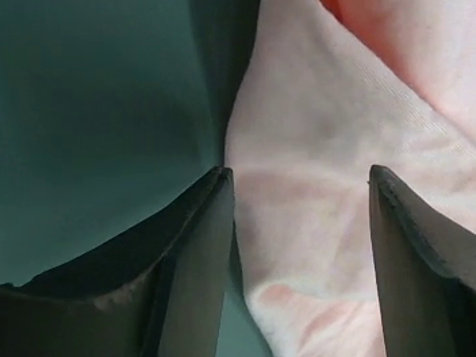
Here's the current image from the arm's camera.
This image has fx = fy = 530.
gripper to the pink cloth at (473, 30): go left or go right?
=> Right
